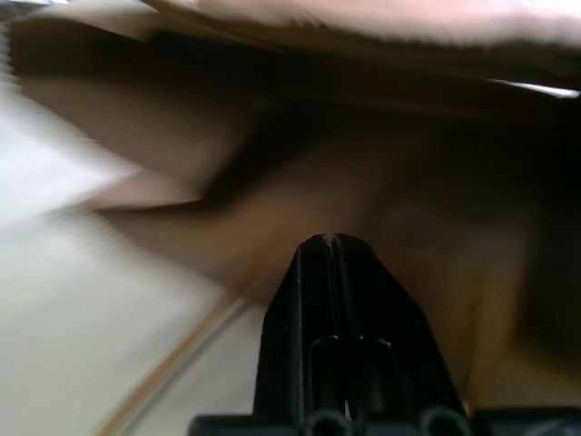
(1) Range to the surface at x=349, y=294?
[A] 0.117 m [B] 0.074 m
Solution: B
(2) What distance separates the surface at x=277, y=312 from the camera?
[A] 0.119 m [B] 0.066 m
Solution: B
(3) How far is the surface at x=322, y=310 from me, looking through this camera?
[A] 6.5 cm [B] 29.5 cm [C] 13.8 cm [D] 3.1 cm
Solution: A
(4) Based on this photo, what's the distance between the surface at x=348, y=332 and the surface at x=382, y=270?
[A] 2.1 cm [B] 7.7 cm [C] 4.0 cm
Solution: A
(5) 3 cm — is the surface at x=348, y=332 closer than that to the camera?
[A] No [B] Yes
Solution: A
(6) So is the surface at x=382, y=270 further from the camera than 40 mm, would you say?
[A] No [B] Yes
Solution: B
